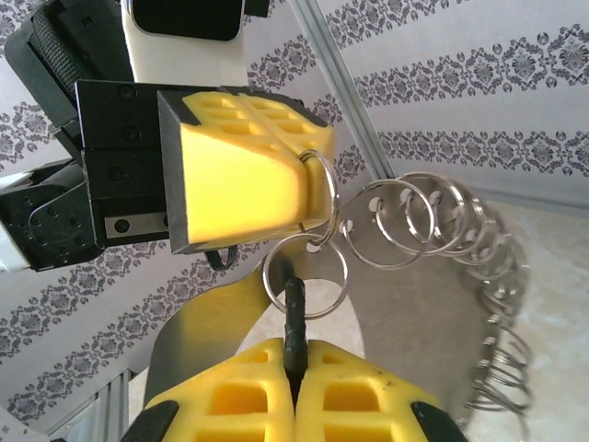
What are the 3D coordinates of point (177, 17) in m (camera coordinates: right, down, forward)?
(-0.044, -0.078, 0.136)

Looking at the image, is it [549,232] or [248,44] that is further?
[248,44]

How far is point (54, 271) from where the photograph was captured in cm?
66.1

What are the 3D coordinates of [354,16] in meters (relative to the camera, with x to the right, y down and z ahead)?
(0.111, -0.384, 0.662)

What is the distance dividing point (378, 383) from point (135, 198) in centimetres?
12.4

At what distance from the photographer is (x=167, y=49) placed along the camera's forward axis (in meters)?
0.142

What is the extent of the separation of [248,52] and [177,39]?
0.636 m

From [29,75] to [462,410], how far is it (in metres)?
0.450

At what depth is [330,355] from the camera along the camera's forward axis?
0.082 metres

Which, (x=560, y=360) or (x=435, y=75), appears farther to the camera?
(x=435, y=75)

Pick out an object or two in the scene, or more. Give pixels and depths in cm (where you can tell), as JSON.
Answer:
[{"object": "small split rings", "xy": [317, 189]}, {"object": "key", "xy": [294, 318], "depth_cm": 8.3}]

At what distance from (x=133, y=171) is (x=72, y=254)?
0.403ft

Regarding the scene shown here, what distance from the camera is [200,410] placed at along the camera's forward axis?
62 millimetres

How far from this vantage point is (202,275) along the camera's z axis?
0.779m

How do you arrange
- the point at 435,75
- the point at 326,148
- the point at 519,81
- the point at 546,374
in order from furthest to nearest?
the point at 435,75 → the point at 519,81 → the point at 546,374 → the point at 326,148

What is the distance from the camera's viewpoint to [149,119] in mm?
140

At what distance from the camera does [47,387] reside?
0.699m

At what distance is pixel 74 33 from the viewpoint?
0.605 feet
